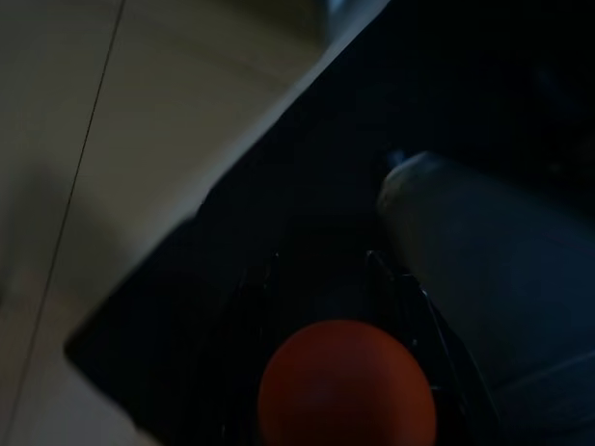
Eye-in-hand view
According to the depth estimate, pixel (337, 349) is 6.8 centimeters from the camera.
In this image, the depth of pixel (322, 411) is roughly 6.1 centimeters.
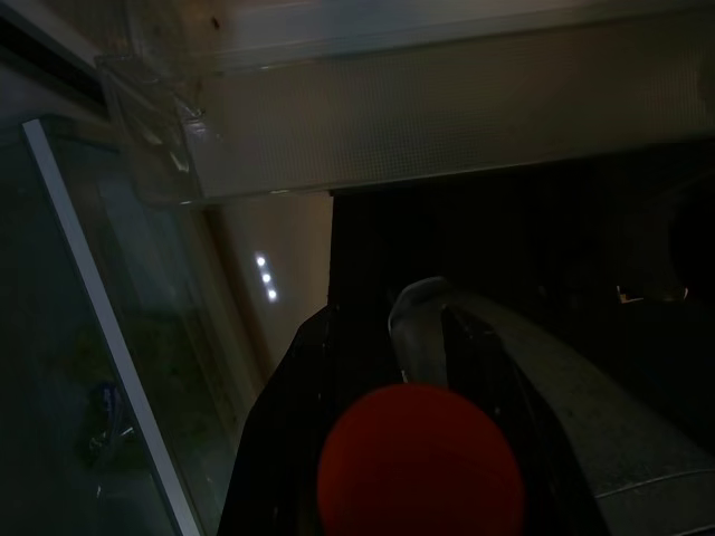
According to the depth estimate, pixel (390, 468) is 6.1 centimeters from the camera.
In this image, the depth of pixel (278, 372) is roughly 8.1 centimeters.
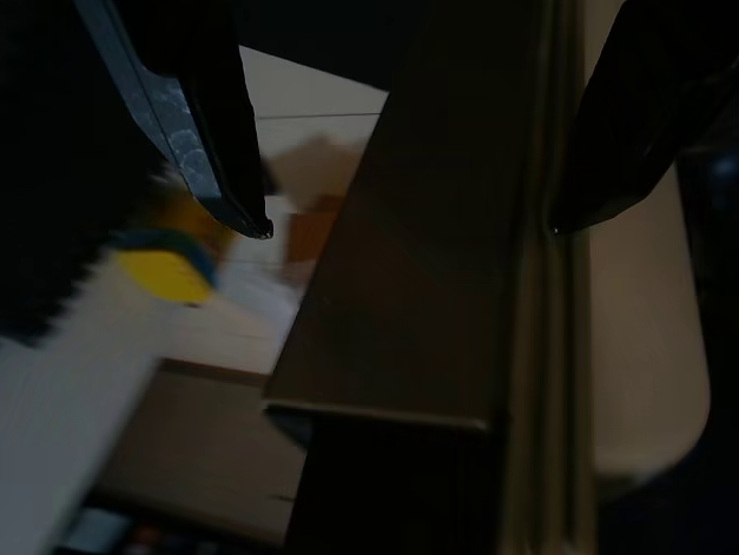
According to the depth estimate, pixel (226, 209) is 9.5 centimeters from the camera.
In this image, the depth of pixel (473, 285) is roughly 8.9 centimeters.
